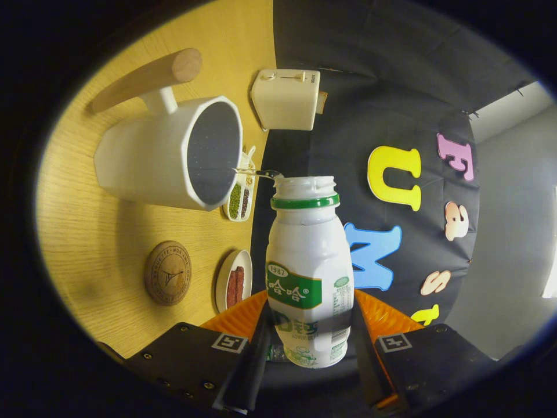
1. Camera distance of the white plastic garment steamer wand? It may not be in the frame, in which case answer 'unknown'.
unknown
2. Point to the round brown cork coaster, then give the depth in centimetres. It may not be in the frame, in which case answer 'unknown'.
(167, 273), 17.9 cm
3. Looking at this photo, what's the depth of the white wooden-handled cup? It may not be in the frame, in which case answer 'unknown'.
7.5 cm
